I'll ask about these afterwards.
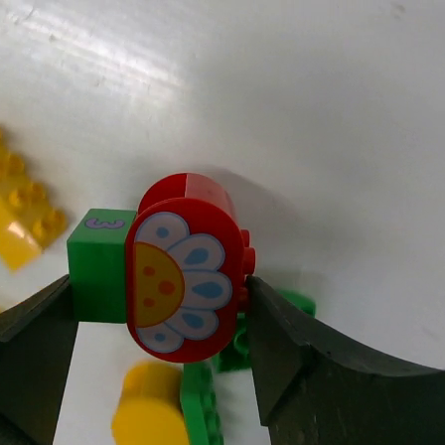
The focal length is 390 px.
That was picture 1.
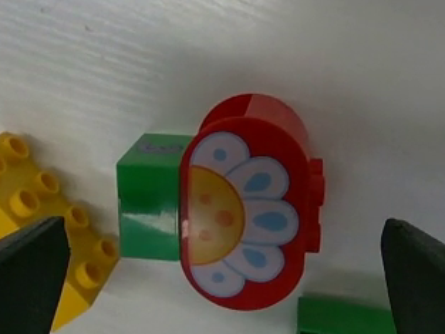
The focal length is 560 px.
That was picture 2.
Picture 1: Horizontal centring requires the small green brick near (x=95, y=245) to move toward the right.
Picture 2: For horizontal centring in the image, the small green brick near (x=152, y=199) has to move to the right.
